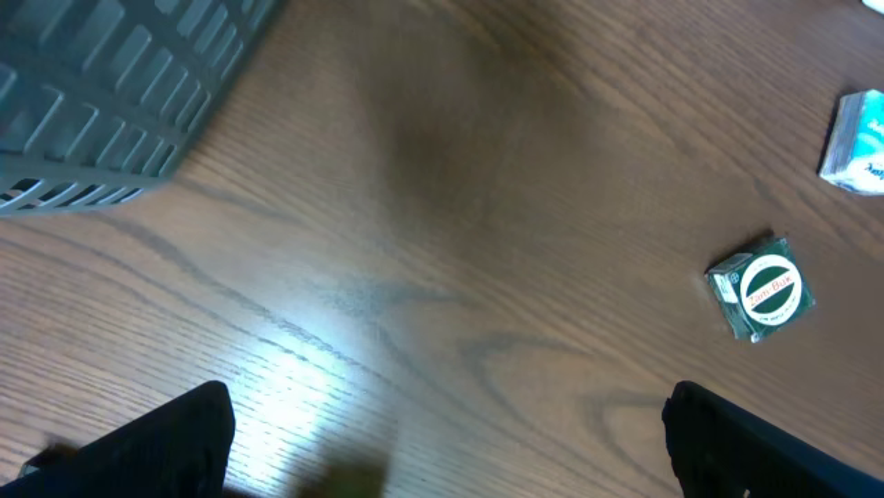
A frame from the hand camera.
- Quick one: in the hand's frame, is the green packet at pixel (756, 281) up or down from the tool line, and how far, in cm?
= 10.4 down
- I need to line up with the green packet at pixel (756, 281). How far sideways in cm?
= 24.5 right
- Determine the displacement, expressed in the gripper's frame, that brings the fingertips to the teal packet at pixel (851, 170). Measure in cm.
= 32.7 right, 2.8 down and 27.9 forward
